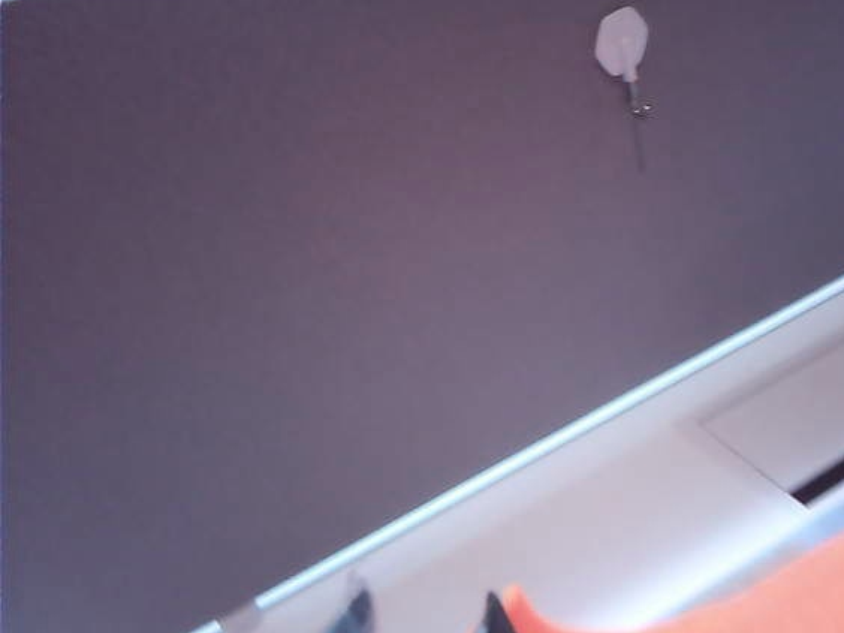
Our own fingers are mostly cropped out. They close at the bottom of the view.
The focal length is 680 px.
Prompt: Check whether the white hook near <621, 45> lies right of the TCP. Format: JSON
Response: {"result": true}

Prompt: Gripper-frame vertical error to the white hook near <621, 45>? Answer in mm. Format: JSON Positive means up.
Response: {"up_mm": 46}

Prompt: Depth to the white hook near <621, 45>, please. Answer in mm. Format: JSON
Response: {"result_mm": 345}

